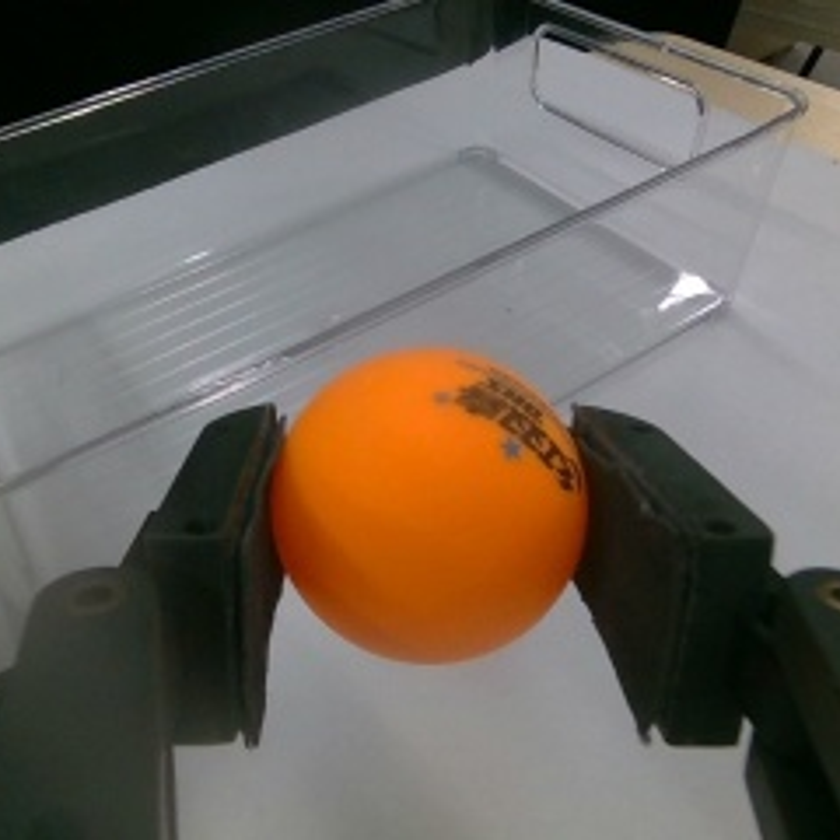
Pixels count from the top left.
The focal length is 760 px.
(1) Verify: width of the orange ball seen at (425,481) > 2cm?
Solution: Yes.
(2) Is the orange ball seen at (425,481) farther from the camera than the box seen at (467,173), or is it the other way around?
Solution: box
